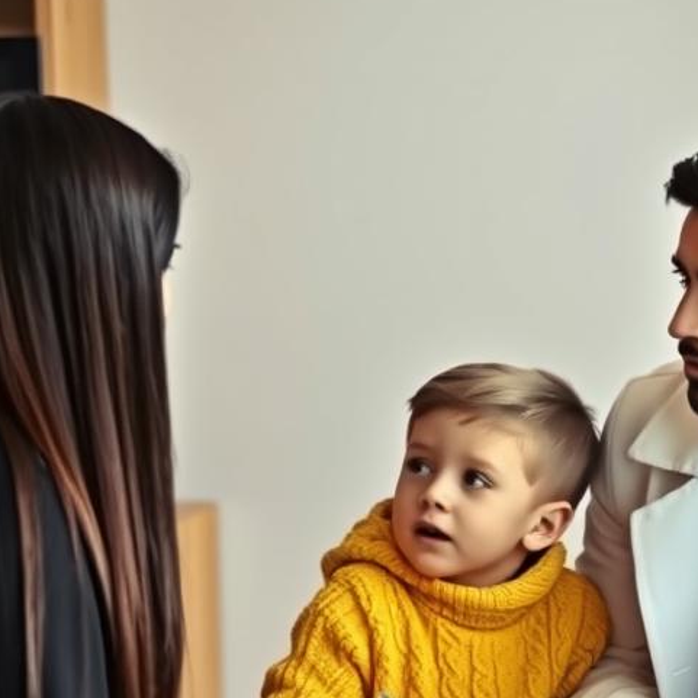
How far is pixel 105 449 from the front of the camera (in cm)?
139

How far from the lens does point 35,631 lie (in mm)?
1299

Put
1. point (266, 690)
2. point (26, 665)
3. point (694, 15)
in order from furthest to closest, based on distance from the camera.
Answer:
point (694, 15)
point (266, 690)
point (26, 665)

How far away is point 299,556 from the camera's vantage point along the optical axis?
3.96 metres

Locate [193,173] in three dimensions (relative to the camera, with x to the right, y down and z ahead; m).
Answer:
(-0.32, -0.37, 3.98)

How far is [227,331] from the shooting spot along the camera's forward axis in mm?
3981

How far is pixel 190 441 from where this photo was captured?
403cm

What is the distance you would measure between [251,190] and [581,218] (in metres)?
0.69

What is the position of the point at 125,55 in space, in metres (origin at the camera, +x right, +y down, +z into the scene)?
(-0.47, -0.61, 4.00)

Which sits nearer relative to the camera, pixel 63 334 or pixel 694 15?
pixel 63 334

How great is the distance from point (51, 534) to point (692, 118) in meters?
2.60

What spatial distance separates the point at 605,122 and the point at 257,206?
74cm

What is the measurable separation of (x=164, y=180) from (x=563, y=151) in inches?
93.6

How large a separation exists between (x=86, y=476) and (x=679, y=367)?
3.03ft

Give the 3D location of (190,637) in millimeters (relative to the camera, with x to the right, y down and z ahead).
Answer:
(-324, 590, 3821)

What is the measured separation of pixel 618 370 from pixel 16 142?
2495 millimetres

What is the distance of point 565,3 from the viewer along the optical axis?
3.75m

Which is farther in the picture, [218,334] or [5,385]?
[218,334]

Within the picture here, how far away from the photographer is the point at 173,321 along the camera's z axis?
3994mm

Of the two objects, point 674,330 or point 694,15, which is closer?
point 674,330

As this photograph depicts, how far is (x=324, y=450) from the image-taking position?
12.9 feet

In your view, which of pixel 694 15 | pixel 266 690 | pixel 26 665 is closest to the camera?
pixel 26 665

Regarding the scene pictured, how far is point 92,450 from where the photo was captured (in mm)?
1394
